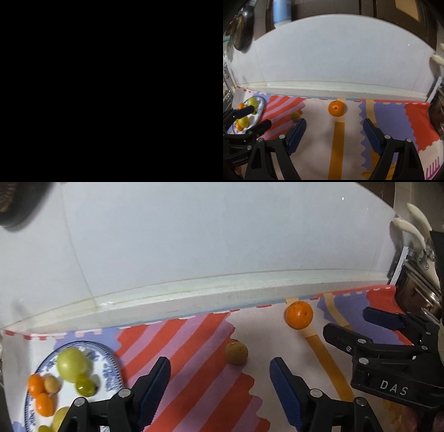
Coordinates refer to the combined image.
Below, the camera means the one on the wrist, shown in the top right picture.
width across the orange at (336, 108):
4 cm.
the orange at (336, 108) camera depth:
21 cm.
